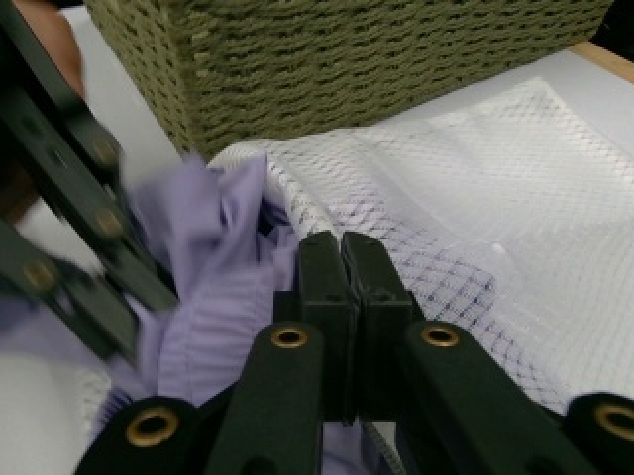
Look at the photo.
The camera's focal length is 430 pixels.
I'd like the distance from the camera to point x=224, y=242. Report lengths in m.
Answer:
0.134 meters
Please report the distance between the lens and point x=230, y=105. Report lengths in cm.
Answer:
22.5 centimeters
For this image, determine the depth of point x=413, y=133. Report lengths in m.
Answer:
0.293 meters
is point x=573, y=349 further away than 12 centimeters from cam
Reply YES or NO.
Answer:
YES
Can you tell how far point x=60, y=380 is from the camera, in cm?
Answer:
18.1 centimeters
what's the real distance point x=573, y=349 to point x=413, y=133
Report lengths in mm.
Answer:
161 millimeters
